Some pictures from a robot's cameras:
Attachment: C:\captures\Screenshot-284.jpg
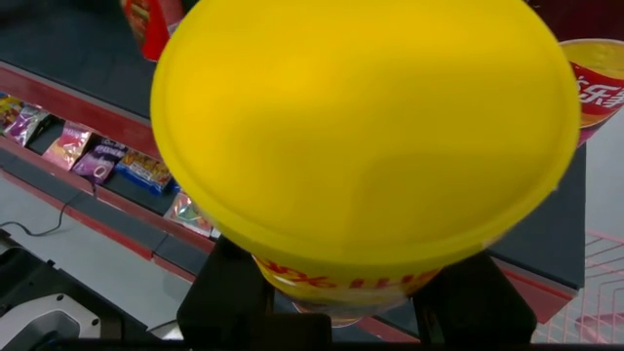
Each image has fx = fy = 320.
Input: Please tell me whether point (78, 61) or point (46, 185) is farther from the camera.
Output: point (46, 185)
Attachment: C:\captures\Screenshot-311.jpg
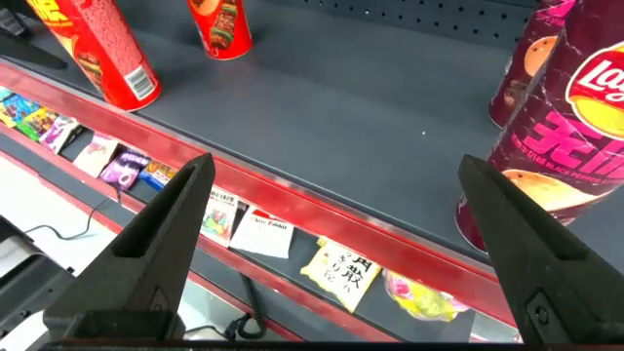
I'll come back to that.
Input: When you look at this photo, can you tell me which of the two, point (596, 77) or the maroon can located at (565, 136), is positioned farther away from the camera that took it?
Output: maroon can located at (565, 136)
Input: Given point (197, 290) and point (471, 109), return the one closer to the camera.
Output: point (471, 109)
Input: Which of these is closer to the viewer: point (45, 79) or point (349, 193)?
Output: point (349, 193)
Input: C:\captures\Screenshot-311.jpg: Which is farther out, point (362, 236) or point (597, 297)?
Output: point (362, 236)
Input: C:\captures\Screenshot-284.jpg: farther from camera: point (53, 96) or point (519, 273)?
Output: point (53, 96)
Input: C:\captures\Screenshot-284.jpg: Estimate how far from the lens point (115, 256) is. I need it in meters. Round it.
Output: 1.23
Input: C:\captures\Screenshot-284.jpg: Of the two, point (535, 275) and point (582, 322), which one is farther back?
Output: point (582, 322)
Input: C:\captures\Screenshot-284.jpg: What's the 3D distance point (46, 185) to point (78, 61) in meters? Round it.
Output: 1.18
